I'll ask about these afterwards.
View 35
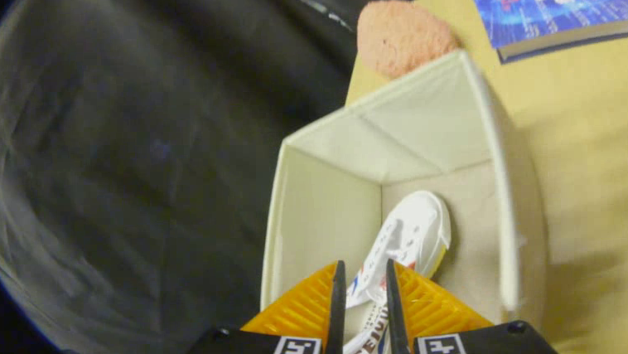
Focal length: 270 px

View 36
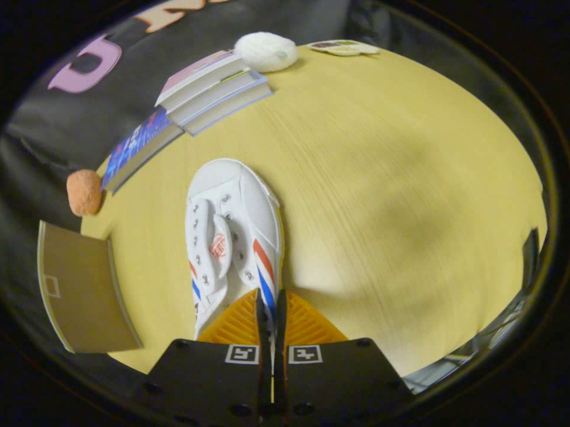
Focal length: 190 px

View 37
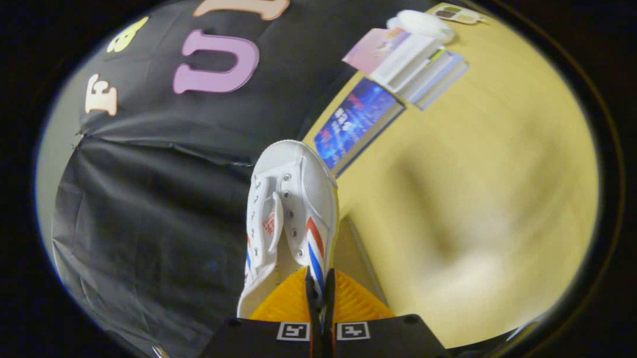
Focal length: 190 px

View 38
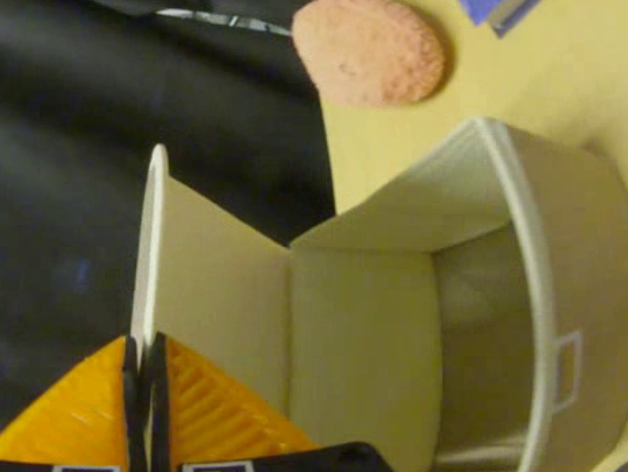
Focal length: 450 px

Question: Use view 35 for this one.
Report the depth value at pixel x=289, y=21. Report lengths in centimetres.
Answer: 57.6

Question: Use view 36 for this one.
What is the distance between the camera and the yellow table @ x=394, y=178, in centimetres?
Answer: 16.8

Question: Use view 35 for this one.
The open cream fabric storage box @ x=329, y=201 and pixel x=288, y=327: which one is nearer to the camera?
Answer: pixel x=288, y=327

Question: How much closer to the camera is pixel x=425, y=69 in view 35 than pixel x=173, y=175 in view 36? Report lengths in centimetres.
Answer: 12.5

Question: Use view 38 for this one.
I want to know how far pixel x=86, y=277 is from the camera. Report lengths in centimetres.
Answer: 55.7

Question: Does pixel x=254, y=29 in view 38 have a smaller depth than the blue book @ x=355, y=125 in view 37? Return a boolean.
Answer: False

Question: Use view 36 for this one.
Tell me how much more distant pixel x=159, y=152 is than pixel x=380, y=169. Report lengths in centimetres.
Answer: 12.6

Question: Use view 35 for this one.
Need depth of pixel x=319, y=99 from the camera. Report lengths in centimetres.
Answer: 64.1

